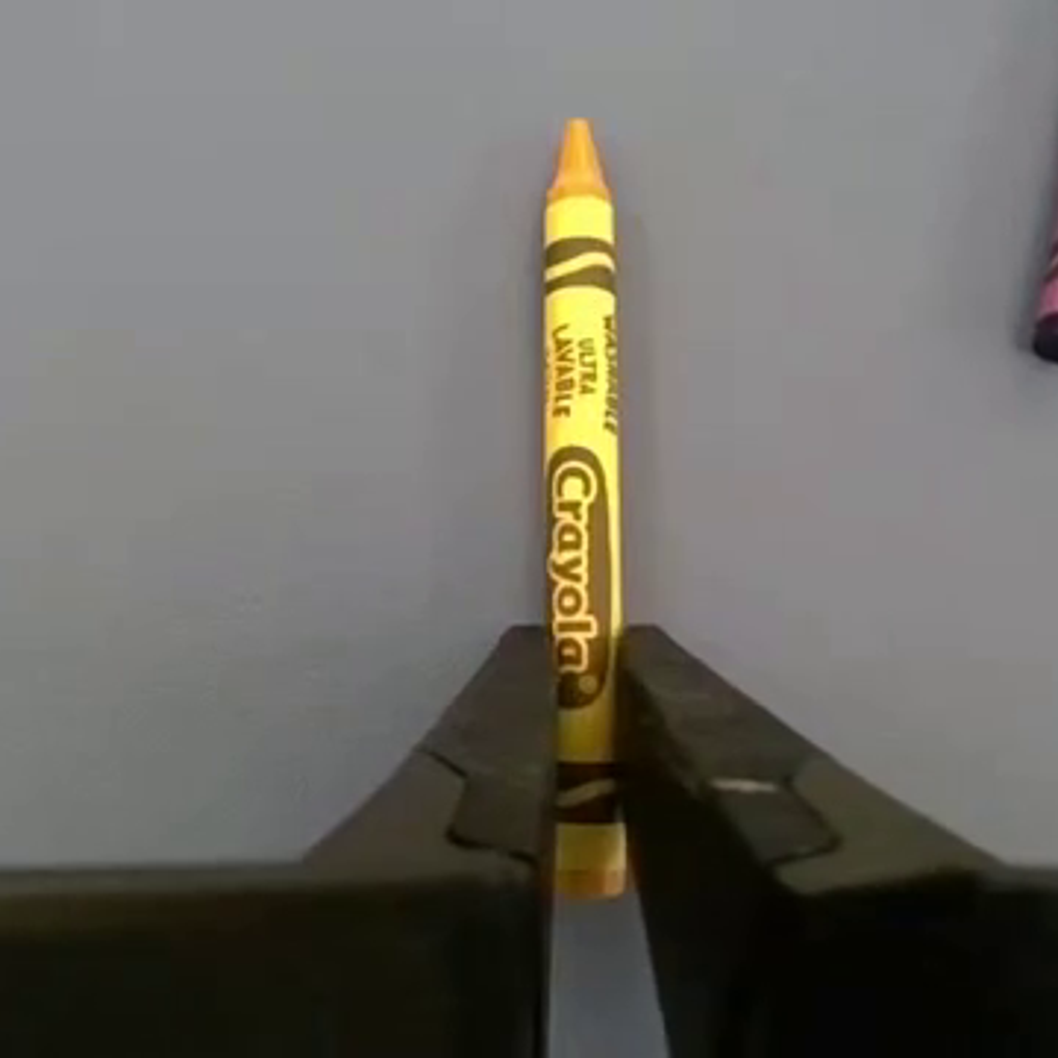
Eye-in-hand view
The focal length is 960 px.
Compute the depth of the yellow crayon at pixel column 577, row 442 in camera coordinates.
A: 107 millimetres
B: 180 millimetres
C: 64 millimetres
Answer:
A
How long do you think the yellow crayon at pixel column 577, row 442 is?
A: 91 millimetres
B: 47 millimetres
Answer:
A
